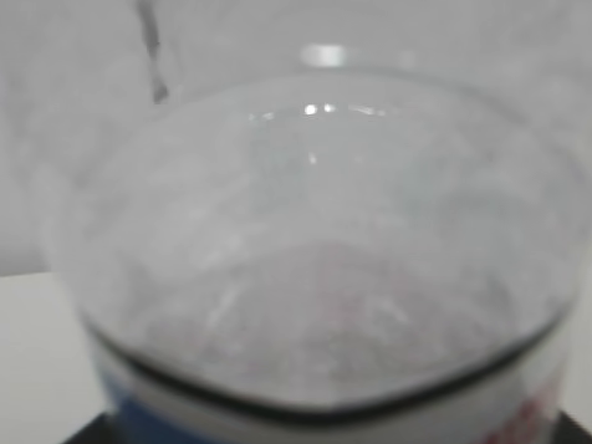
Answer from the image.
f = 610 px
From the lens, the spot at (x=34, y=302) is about 33 centimetres away.
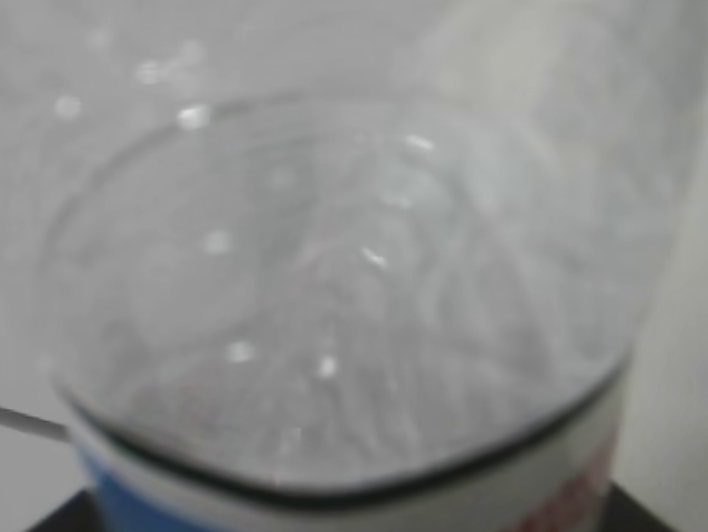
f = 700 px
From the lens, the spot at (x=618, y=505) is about 9 centimetres away.
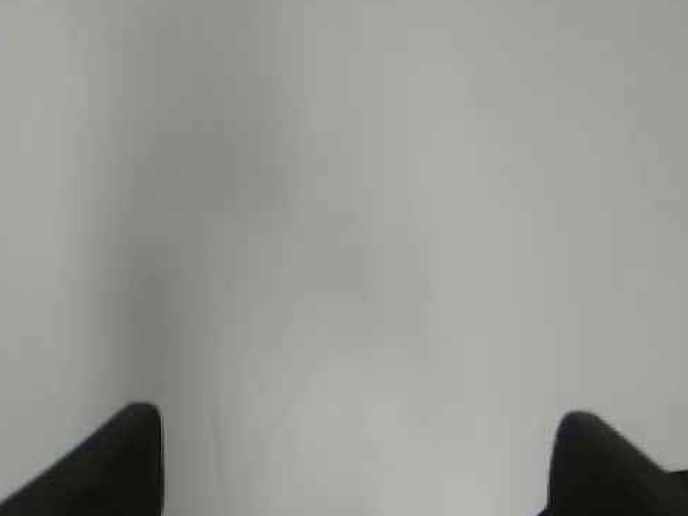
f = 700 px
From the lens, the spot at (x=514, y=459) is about 36 centimetres away.
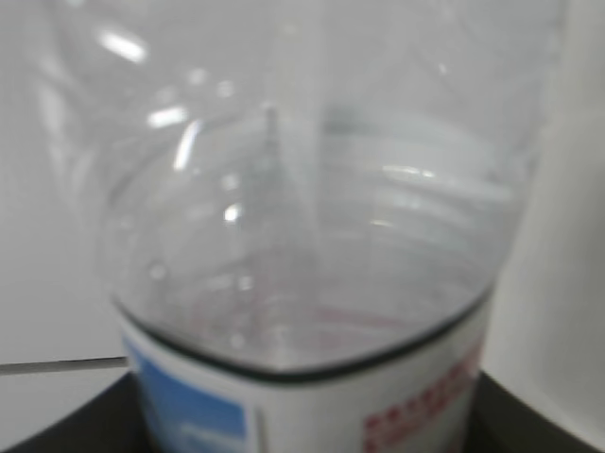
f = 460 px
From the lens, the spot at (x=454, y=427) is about 8 centimetres away.
